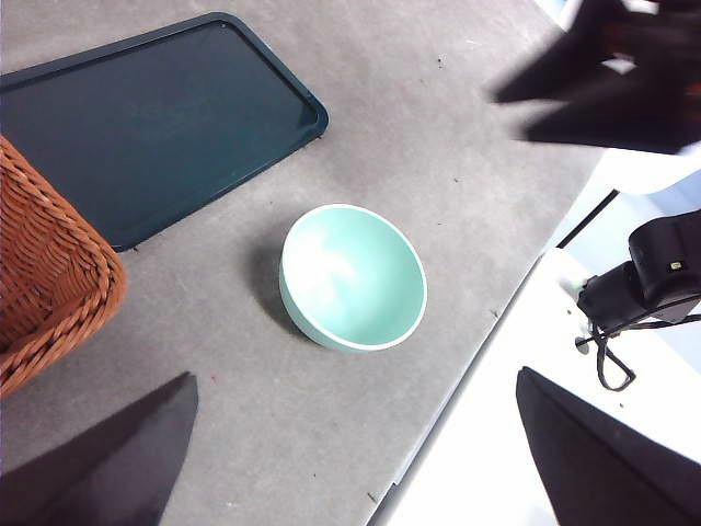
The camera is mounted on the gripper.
Counting only the direction the gripper points, the wicker basket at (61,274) is ahead of the jaw tips by 17.5 centimetres.
Along where the gripper points, the separation between its tips and the teal bowl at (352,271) is 30.2 centimetres.
To center on the wicker basket, the arm must translate left.
